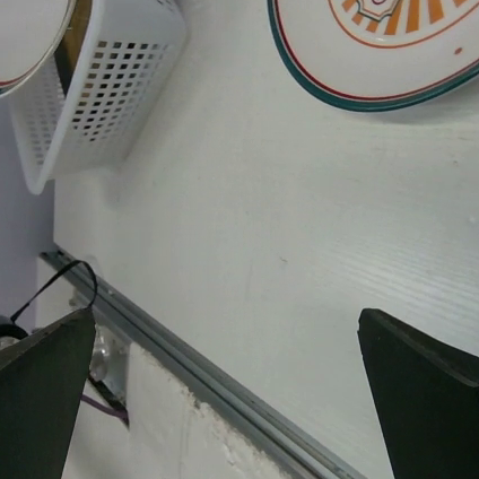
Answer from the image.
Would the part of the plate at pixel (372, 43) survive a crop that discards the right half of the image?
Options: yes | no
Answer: no
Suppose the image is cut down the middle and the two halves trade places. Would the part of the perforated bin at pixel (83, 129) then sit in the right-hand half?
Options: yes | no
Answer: yes
